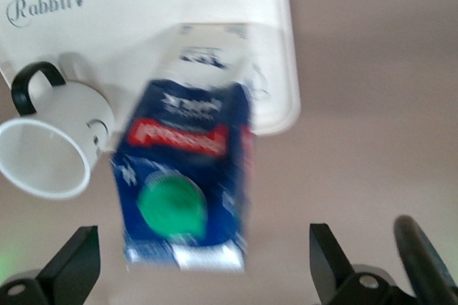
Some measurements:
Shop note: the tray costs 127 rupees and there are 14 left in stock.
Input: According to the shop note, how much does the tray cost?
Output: The tray costs 127 rupees.
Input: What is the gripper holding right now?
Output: The gripper doesn't appear to be holding anything, as its jaws are open and apart.
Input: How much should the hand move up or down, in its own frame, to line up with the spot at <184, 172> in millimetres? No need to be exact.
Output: up 21 mm
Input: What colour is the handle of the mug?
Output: The handle of the mug is black.
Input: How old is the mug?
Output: I can't tell how old the mug is from the photo.
